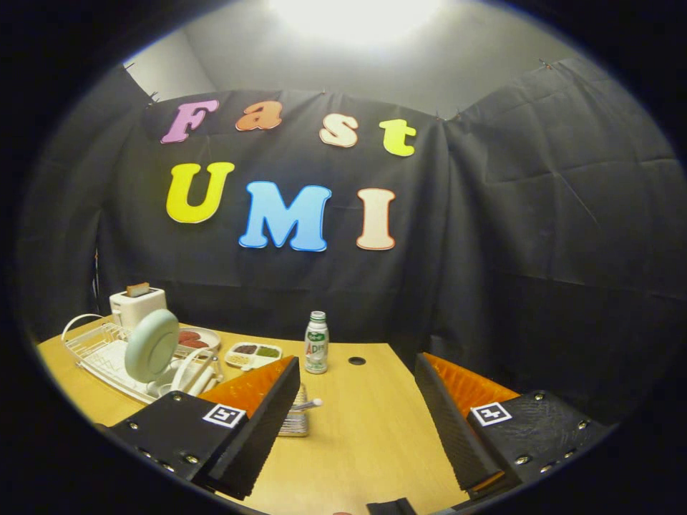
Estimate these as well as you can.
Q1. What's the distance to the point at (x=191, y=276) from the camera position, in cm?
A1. roughly 81.6 centimeters

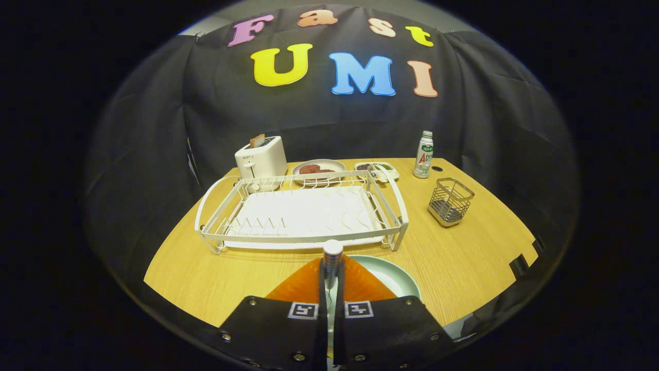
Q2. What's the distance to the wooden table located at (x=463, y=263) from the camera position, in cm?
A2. roughly 21.9 centimeters

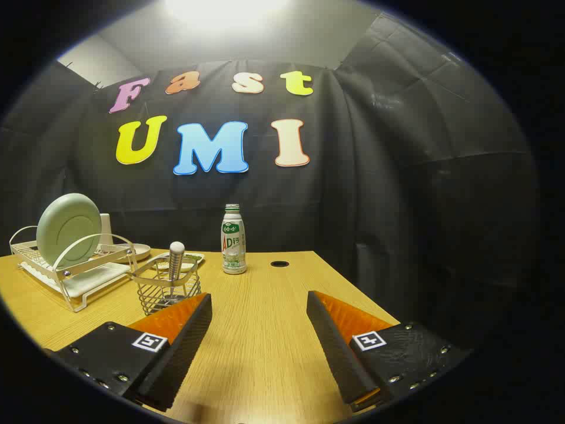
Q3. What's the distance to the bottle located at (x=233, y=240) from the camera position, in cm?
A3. roughly 44.7 centimeters

